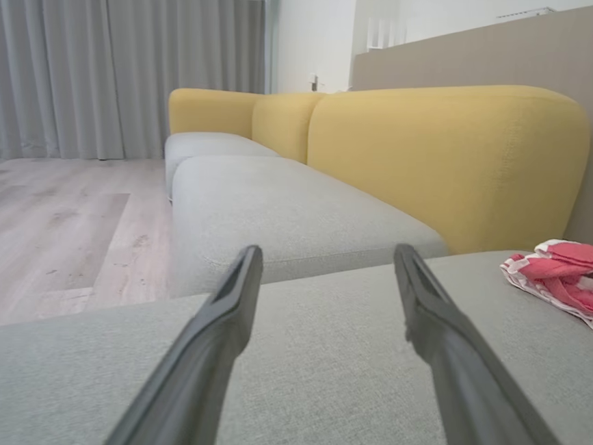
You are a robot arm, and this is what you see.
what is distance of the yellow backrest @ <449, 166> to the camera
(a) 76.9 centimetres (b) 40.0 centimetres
a
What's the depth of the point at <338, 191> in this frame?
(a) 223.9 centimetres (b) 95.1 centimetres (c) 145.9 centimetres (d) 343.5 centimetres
b
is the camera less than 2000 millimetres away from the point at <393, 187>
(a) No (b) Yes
b
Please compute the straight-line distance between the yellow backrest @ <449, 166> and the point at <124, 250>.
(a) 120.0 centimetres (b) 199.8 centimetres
a
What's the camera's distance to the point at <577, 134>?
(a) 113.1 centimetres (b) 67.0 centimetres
b
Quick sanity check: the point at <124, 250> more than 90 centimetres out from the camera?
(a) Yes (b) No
a
